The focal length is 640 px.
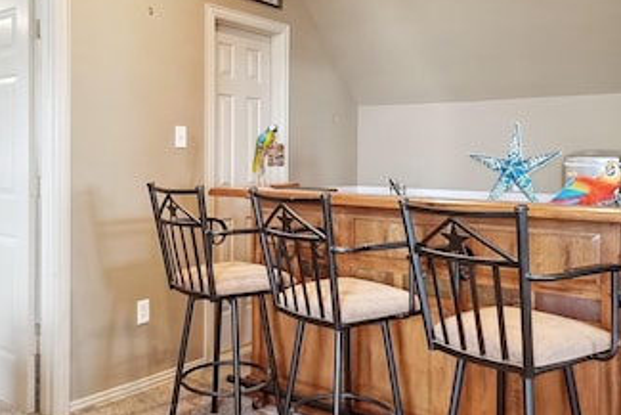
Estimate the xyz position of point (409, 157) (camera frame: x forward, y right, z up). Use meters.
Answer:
(4.57, 0.70, 0.36)

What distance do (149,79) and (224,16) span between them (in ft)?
2.23

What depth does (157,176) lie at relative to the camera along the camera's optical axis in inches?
129

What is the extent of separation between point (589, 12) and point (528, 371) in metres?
2.48

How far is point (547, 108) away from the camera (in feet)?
13.2

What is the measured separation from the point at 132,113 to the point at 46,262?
0.82 m

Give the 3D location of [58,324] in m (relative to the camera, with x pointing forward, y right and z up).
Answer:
(2.87, -1.14, -0.52)

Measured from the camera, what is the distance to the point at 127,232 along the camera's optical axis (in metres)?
3.14

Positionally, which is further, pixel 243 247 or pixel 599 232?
pixel 243 247

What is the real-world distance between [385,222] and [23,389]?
183 cm

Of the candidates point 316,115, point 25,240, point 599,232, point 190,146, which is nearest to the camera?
point 599,232

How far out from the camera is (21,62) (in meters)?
2.88

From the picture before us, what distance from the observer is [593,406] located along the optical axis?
7.27ft

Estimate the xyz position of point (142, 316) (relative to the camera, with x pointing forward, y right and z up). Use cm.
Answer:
(324, -85, -54)

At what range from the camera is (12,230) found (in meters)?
2.97

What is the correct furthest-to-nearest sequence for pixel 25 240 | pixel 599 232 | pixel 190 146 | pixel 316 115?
pixel 316 115
pixel 190 146
pixel 25 240
pixel 599 232

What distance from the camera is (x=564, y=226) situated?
2151 mm

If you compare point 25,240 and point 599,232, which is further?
point 25,240

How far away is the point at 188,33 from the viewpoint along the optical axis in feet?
11.1

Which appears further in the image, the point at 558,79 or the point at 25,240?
the point at 558,79

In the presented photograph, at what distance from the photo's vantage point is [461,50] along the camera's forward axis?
158 inches

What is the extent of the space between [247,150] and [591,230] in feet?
7.47

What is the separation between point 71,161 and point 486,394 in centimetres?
200
